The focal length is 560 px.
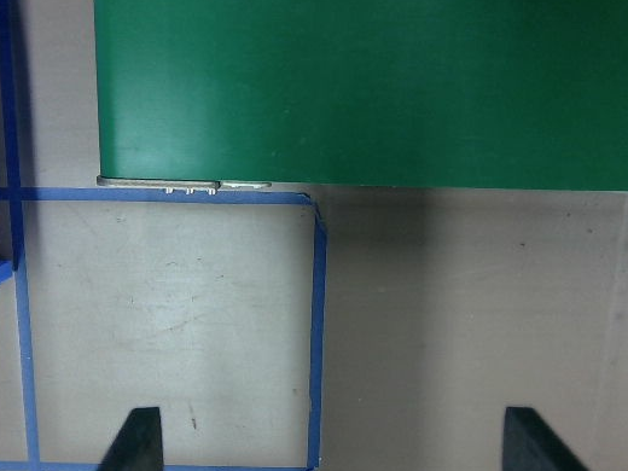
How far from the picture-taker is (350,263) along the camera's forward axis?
0.452 metres

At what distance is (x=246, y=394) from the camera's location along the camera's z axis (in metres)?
0.473

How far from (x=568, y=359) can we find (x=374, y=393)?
162mm

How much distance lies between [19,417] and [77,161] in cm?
22.7

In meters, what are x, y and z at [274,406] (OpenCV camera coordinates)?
(-0.033, 0.144, 0.476)

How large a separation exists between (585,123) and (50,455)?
49.3 centimetres

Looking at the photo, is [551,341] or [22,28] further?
[551,341]

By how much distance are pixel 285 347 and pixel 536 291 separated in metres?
0.209

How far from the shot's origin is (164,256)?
1.461 ft

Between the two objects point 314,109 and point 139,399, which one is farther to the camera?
point 139,399

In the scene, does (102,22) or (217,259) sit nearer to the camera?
(102,22)

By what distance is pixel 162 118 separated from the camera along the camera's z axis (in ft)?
1.160

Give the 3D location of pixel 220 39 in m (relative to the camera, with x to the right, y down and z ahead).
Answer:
(-0.059, -0.123, 0.345)

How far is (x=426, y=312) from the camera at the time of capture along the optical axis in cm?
46.3

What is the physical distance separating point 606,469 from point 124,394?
419mm

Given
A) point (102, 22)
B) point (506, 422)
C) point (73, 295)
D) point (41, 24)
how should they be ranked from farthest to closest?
point (73, 295), point (41, 24), point (102, 22), point (506, 422)

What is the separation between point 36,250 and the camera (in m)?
0.441

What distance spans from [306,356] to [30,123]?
0.285 meters

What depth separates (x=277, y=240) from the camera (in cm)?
44.6

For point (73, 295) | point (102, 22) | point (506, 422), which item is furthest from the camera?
point (73, 295)

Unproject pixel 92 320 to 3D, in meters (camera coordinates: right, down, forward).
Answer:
(-0.182, 0.070, 0.455)

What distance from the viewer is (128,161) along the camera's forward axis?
0.358 metres

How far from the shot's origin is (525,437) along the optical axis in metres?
0.135
